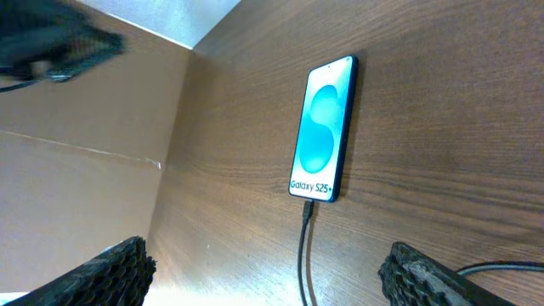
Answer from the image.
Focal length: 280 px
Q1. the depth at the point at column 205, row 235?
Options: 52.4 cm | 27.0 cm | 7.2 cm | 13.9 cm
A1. 52.4 cm

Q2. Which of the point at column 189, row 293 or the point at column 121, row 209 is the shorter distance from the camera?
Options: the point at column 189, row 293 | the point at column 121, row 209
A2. the point at column 189, row 293

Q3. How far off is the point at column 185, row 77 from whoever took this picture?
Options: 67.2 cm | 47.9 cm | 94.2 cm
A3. 94.2 cm

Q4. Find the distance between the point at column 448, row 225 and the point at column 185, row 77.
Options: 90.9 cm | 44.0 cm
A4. 90.9 cm

